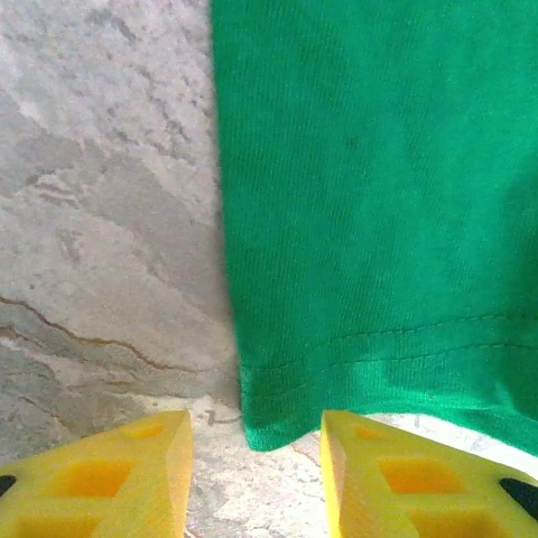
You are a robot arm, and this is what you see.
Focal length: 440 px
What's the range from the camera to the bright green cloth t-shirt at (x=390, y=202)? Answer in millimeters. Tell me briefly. Estimated at 82 millimetres.
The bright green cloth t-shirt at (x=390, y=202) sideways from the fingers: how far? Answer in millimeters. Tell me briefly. About 25 millimetres to the right.
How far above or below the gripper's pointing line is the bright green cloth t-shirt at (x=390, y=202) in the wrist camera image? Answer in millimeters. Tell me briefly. About 48 millimetres up.
